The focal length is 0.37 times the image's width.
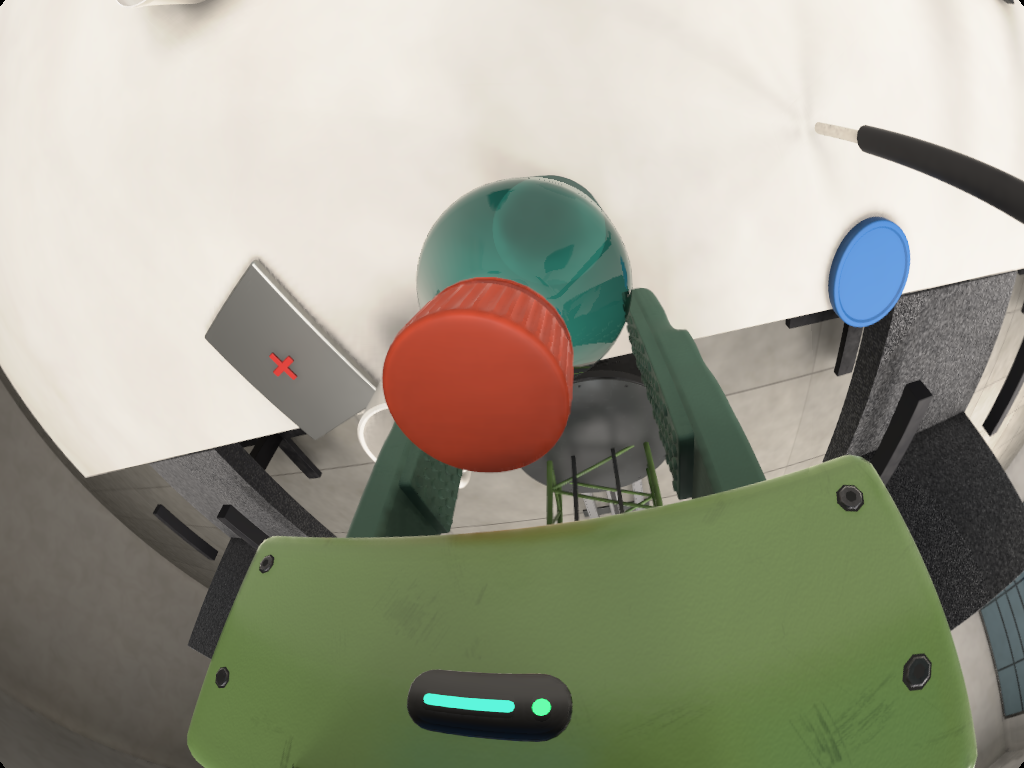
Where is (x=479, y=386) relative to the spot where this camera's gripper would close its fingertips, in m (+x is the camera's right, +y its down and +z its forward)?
(-0.019, 0.022, -0.085)

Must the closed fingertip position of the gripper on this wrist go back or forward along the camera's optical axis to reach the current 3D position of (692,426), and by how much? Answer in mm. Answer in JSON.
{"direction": "back", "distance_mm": 75}

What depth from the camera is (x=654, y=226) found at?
21.8cm

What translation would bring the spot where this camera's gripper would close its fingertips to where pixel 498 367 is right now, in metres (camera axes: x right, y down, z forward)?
(-0.016, 0.019, -0.087)

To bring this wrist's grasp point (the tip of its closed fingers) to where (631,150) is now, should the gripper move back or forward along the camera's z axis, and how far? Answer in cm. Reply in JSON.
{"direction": "forward", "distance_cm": 4.5}

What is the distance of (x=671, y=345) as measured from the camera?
0.091 meters

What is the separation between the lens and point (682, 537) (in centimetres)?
4.1

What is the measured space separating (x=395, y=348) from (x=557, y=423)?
0.028 metres

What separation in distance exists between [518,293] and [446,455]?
0.031 meters

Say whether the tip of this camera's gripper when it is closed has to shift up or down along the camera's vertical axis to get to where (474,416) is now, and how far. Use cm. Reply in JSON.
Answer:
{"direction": "down", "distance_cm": 2.7}

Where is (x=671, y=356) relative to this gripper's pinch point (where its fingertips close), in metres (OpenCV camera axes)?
(0.025, 0.015, -0.057)

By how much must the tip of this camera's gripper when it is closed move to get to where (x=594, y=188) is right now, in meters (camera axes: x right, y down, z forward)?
(0.036, -0.095, 0.062)

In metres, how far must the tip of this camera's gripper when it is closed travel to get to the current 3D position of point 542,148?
0.125

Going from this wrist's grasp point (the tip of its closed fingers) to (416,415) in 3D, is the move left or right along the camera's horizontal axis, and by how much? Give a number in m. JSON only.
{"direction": "left", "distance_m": 0.030}

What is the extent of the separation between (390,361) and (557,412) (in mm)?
28

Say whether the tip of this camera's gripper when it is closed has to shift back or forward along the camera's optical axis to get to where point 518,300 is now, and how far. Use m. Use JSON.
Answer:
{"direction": "back", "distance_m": 0.084}

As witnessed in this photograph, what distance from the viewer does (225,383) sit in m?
0.329

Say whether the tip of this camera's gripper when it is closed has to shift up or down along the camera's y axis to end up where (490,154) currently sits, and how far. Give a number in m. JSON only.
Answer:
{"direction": "up", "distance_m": 0.113}

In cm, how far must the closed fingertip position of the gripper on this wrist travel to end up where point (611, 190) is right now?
12.2

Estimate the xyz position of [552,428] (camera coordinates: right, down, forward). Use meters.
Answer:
(0.006, 0.007, 0.061)
